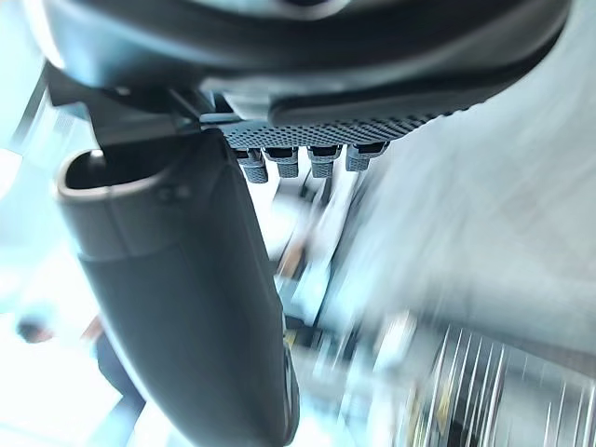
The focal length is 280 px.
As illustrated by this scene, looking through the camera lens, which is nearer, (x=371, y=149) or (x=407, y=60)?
(x=407, y=60)

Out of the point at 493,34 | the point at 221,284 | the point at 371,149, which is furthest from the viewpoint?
the point at 371,149

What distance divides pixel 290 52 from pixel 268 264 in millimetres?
57

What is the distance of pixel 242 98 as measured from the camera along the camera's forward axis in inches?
2.10

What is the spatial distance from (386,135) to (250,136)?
0.123 ft

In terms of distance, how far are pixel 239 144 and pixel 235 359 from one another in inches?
2.44

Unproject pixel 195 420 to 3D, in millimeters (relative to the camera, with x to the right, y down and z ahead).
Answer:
(-28, 49, 71)

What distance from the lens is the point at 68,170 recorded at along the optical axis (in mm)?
55

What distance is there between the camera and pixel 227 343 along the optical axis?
6.6 cm

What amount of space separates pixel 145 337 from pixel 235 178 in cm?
4.0

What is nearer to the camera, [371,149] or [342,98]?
[342,98]

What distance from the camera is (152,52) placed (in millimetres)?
42

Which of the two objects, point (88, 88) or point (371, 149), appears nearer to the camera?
point (88, 88)

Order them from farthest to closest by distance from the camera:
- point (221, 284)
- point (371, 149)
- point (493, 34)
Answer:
point (371, 149)
point (221, 284)
point (493, 34)

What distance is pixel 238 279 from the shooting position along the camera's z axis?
0.066 metres

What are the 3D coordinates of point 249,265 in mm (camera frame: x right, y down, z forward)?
(-14, 10, 69)

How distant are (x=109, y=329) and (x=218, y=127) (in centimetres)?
5.2

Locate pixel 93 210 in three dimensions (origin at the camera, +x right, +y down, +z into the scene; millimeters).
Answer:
(-38, -3, 51)

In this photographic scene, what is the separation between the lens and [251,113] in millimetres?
59

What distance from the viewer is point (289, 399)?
0.093 m

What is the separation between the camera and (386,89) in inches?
1.98

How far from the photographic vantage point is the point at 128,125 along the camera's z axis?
5.1 centimetres
